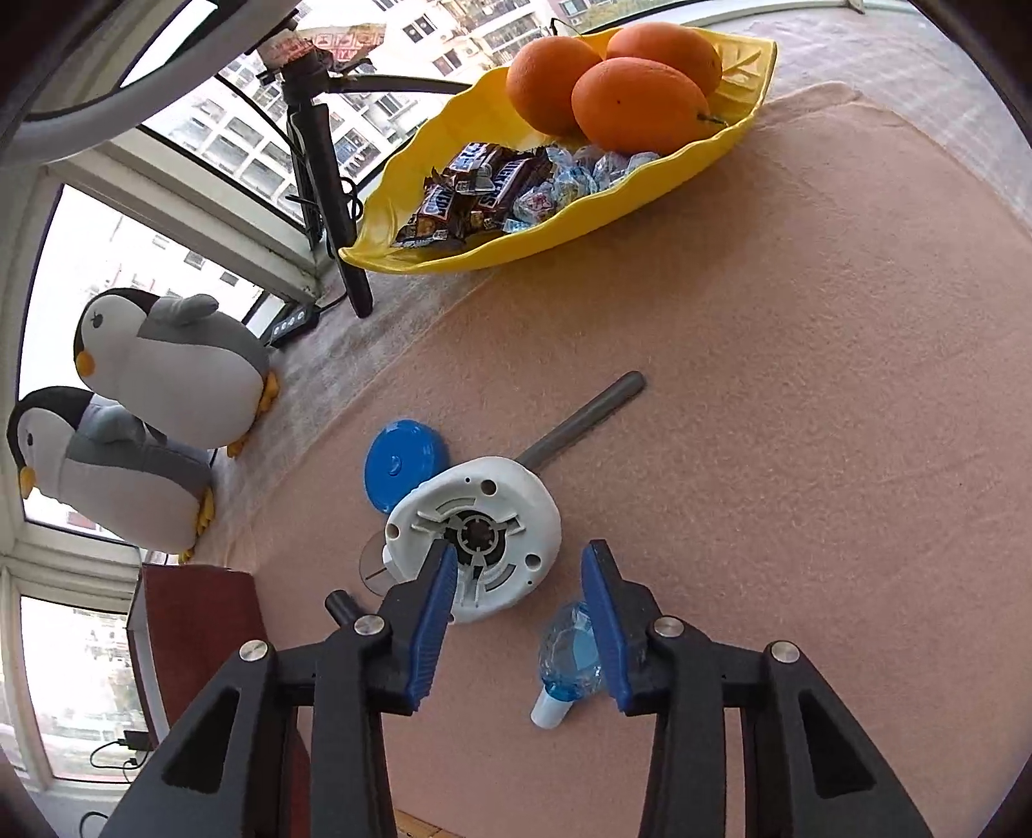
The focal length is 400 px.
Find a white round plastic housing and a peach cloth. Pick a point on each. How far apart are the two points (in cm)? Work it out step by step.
White round plastic housing: at (500, 516), depth ≈ 12.8 cm
Peach cloth: at (818, 469), depth ≈ 11.8 cm
Gap across the image ≈ 11.9 cm
Depth gap = 12.8 - 11.8 = 1.0 cm
Straight-line distance = sqrt(gap across the image^2 + depth gap^2) = sqrt(11.9^2 + 1.0^2) = 11.9 cm
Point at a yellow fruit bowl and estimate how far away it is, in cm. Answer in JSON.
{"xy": [482, 115], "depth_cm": 22.3}
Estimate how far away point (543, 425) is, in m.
0.18
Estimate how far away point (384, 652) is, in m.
0.07
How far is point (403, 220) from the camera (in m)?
0.22
